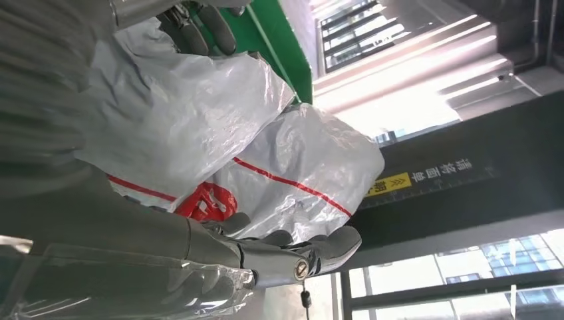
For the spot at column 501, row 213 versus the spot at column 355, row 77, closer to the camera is the spot at column 501, row 213.
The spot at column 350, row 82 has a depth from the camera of 10.6 ft.
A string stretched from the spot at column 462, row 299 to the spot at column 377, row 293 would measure 2.3 ft.
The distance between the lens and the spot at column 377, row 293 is 9.0 ft.
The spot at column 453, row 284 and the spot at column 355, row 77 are 7.4 ft apart.
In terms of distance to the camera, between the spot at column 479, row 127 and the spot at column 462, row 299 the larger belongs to the spot at column 462, row 299.
